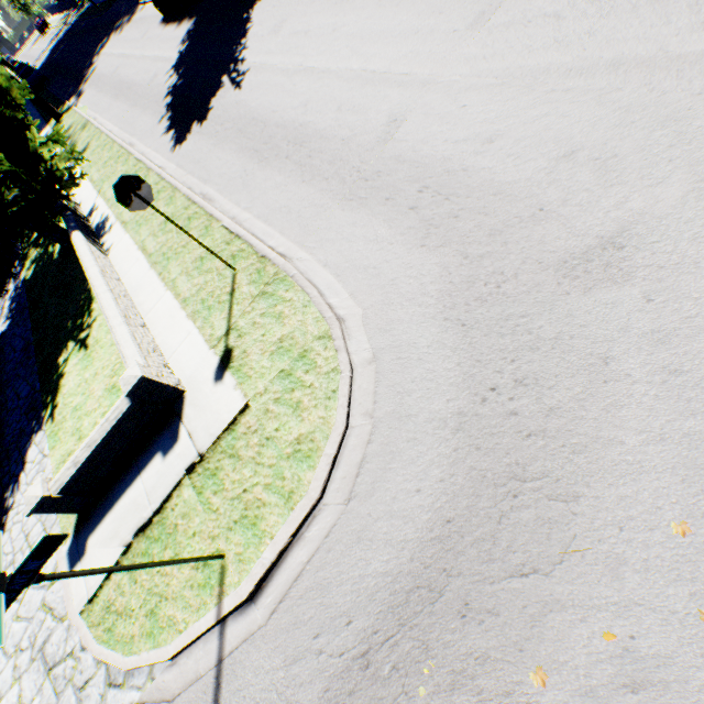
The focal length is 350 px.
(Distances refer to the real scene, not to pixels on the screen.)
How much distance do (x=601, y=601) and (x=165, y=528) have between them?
17.9 ft

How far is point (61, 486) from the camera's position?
580cm

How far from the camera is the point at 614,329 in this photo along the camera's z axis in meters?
3.57

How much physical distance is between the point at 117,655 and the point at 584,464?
642 cm

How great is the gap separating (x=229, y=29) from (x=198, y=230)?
10821 mm

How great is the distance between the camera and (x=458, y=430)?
3916mm

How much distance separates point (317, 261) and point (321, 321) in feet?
4.38

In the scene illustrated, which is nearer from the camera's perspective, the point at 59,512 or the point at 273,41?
the point at 59,512

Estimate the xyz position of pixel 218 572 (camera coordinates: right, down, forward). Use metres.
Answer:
(-1.74, 2.87, 4.58)

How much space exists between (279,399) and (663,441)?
171 inches

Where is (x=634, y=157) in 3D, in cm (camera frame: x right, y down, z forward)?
(332, -229, 414)

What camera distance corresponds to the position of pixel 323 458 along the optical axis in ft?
14.7

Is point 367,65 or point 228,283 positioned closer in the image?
point 228,283

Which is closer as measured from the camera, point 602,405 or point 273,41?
point 602,405

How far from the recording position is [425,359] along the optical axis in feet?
14.5

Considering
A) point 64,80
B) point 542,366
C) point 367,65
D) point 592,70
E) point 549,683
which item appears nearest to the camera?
point 549,683

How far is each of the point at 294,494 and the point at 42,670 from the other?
5198 millimetres

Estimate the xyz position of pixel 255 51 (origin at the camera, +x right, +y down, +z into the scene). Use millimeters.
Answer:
(-3085, -9642, 11281)

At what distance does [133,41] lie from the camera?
21.7 metres

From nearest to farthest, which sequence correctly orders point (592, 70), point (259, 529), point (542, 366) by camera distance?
point (542, 366) → point (259, 529) → point (592, 70)

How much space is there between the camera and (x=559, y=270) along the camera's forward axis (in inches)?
160

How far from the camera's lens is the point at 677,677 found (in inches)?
100

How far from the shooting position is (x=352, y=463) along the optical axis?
14.3 feet
